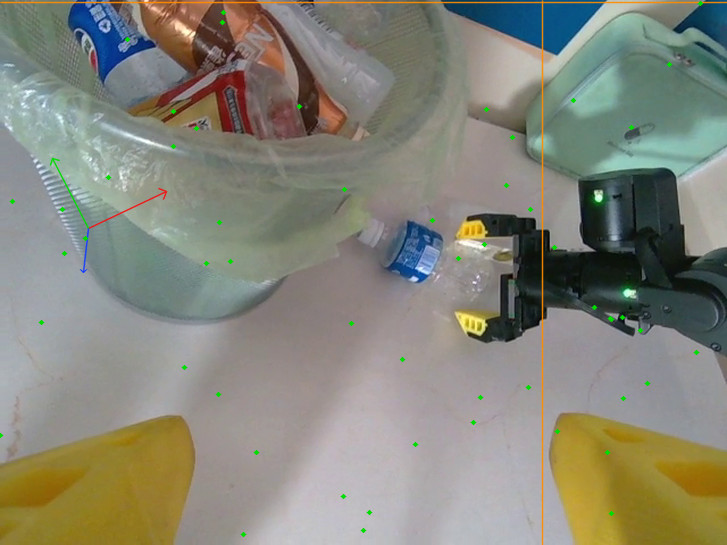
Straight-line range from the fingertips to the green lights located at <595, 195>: 0.353 meters.
